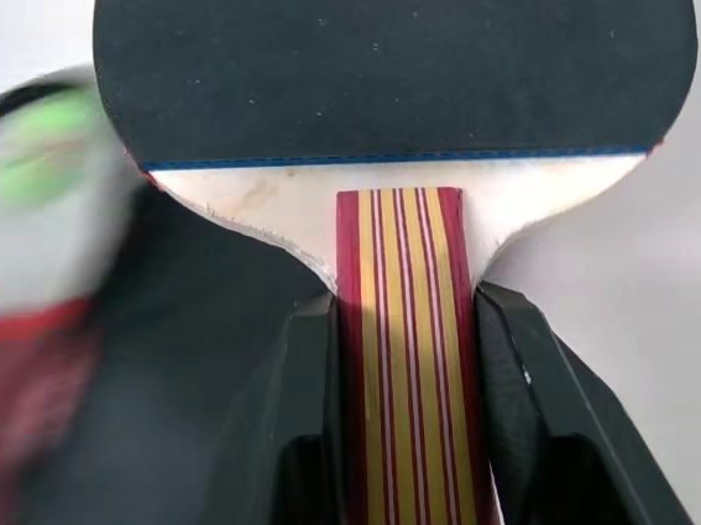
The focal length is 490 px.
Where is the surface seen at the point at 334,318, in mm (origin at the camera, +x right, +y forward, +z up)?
(-3, 84, -9)

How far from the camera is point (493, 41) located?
0.364ft

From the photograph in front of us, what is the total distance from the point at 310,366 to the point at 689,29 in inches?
4.67

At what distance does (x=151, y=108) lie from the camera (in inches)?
4.40

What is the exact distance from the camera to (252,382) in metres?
0.070

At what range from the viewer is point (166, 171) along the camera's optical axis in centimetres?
10.8

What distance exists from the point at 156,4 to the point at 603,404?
0.128 meters

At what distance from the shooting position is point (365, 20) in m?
0.115

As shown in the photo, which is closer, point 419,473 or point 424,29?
point 419,473

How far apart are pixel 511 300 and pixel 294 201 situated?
4.9 centimetres

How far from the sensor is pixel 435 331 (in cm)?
8.2

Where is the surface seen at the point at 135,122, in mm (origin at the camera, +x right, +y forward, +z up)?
(-50, 111, 32)

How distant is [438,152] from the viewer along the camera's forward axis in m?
0.105

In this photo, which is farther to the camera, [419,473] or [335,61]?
[335,61]

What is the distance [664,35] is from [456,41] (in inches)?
1.93

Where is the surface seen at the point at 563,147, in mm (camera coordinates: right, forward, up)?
(46, 105, 25)

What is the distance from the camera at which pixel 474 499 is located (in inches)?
2.94

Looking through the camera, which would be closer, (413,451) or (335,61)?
(413,451)

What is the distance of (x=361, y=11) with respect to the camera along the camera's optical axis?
115 millimetres

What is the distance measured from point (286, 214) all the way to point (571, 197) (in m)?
0.061
